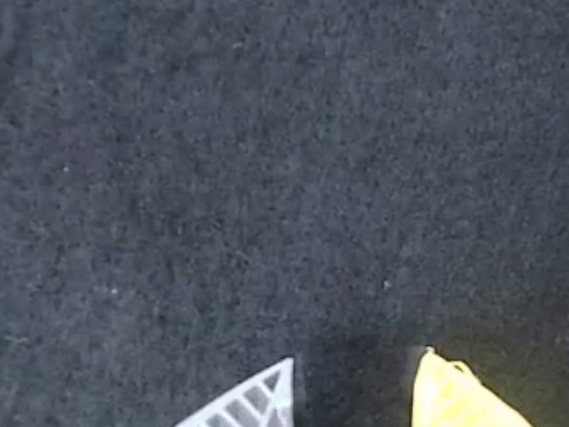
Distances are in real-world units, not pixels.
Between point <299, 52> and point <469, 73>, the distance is 3.4 centimetres.
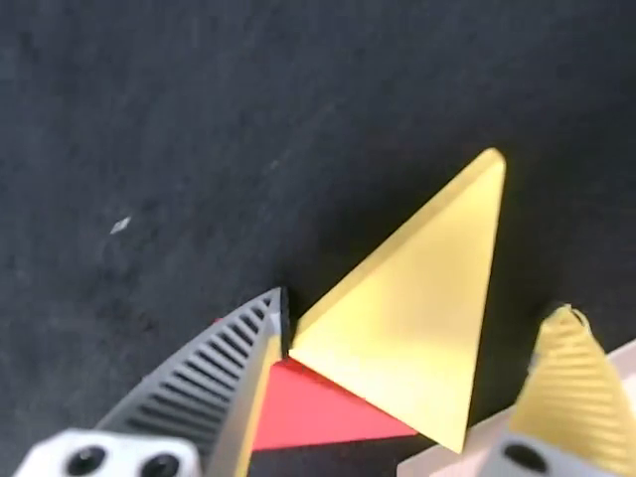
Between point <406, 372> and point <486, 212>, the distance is 4.8 centimetres.
